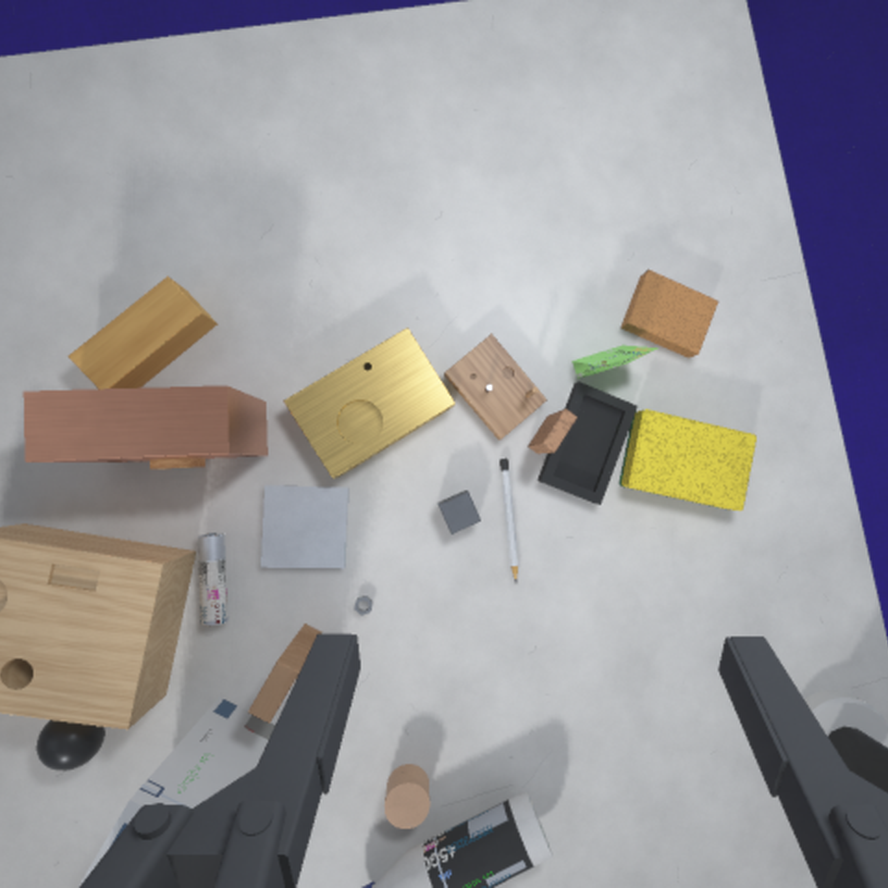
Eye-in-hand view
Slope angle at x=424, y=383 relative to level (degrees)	0 deg
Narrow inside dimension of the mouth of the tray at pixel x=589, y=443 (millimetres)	37 mm
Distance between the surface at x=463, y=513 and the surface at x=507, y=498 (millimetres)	42 mm
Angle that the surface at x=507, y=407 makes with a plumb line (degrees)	90 deg
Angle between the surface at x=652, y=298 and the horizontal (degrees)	0 deg
